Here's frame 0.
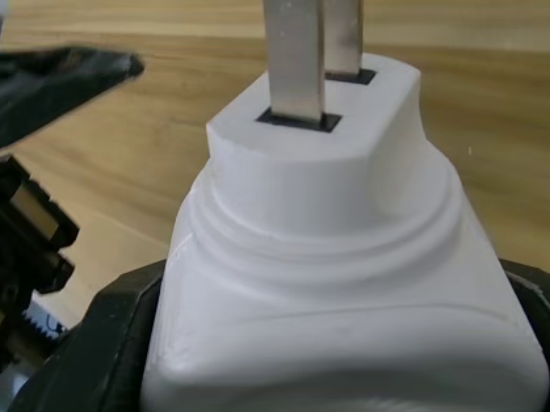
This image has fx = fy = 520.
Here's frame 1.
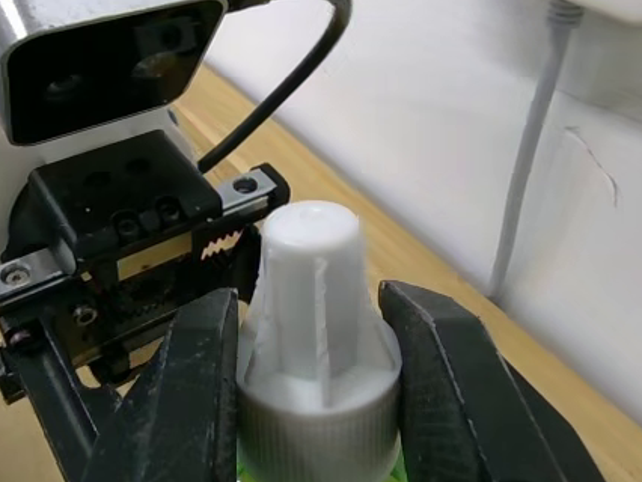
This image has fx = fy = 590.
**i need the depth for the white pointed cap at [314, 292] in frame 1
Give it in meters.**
0.079

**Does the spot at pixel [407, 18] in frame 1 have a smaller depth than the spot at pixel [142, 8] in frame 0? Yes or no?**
Yes

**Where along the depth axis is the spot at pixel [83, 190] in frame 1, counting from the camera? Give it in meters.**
0.129

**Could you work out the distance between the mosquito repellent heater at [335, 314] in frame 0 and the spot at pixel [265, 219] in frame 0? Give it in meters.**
0.014

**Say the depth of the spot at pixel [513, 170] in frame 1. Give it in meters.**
0.289

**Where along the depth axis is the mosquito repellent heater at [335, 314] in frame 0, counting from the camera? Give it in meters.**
0.061

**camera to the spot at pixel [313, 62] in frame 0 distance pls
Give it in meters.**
0.063

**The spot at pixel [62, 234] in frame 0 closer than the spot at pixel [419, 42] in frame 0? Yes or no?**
Yes

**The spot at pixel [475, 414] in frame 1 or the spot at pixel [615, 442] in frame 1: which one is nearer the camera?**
spot at pixel [475, 414] in frame 1

